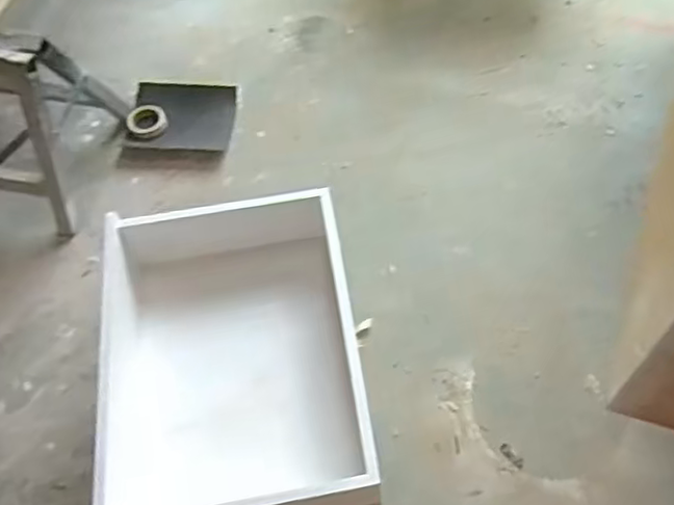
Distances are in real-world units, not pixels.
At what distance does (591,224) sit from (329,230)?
682 mm

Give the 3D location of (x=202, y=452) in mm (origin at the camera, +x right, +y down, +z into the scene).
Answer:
(-211, 318, 1085)

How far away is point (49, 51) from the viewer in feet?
4.928

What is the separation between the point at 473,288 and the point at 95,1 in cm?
145.9

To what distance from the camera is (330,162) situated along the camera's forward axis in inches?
69.31

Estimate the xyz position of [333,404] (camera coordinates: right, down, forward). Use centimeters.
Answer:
(-0.4, 25.9, 114.7)

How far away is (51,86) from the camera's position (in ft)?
5.045

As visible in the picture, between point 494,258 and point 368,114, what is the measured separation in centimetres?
53.7

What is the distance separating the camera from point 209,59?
1.970 metres

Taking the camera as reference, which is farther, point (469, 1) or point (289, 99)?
point (469, 1)

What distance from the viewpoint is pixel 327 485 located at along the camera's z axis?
1034 mm

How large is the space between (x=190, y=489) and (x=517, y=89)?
59.97 inches

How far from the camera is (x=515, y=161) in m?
1.601

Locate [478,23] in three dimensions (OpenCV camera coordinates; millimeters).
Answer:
(450, -722, 2117)

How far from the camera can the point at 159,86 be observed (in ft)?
6.307

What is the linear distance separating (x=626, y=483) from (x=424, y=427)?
0.420 meters

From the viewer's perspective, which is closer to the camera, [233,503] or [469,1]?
[233,503]

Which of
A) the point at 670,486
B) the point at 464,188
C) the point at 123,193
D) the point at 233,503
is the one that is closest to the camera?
the point at 233,503

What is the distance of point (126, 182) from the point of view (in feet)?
5.960

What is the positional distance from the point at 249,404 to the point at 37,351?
66.1 centimetres

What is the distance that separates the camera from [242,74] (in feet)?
6.259

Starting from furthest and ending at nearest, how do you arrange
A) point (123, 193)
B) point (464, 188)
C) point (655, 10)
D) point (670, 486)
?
point (655, 10) → point (123, 193) → point (464, 188) → point (670, 486)

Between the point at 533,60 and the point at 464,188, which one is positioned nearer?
the point at 464,188
